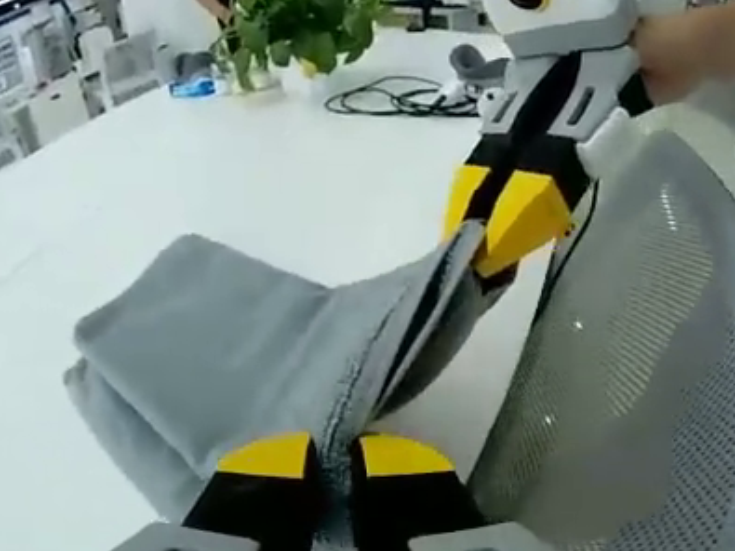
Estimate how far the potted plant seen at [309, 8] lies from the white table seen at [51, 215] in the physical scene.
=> About 60.0cm
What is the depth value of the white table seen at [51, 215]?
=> About 48.2cm
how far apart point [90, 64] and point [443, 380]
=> About 315.4cm
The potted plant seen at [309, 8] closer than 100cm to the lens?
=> Yes
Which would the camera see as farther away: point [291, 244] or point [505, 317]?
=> Point [291, 244]
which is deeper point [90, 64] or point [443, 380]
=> Point [90, 64]
